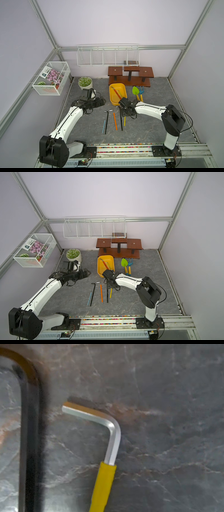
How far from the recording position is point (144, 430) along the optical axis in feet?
0.40

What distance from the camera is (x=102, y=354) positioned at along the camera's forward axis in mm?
119

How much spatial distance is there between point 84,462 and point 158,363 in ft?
0.22

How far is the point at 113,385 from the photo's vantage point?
119 millimetres

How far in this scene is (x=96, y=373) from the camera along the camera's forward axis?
0.12 m

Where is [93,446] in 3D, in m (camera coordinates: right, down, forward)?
(-0.011, 0.011, 0.120)

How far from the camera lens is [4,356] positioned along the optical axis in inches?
4.33

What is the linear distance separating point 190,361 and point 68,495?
10.2cm

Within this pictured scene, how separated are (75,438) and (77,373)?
1.37 inches

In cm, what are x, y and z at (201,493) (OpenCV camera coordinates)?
(5.5, 3.8, 12.2)

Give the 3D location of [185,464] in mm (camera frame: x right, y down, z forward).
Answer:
(44, 21, 121)

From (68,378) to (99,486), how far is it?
6.2 cm

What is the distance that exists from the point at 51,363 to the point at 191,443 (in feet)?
0.30

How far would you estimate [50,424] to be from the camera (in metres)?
0.12

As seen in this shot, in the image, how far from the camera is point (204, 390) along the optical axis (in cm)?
12.0

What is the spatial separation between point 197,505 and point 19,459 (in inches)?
4.46

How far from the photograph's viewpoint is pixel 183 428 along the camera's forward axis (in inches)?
4.74

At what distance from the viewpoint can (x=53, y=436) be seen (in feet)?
0.39
